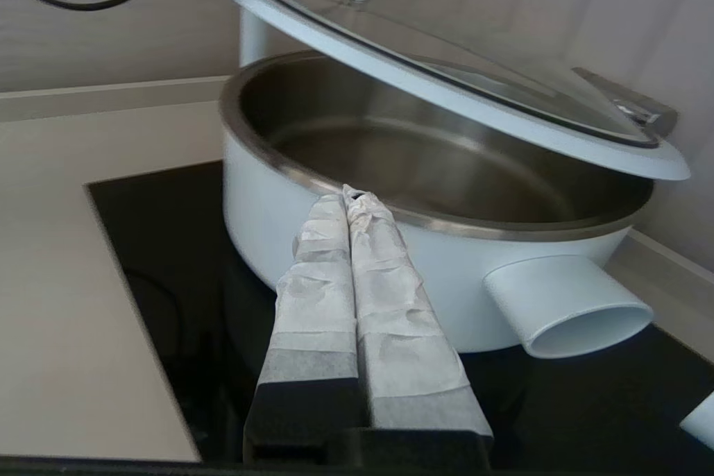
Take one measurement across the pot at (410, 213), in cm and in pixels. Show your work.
True size ≈ 26.0 cm
Endpoints: (225, 142), (640, 301)
Size in the image = √((640 - 225)² + (301 - 142)²) = 444 px
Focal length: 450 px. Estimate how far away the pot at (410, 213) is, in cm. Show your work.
Depth = focal length × true size / size in the image = 450 × 26.0 / 444 = 26.4 cm
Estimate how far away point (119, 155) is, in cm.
46.9
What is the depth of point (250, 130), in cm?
29.6
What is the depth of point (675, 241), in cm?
41.2
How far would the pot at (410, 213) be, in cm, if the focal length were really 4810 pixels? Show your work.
Depth = focal length × true size / size in the image = 4810 × 26.0 / 444 = 281.7 cm
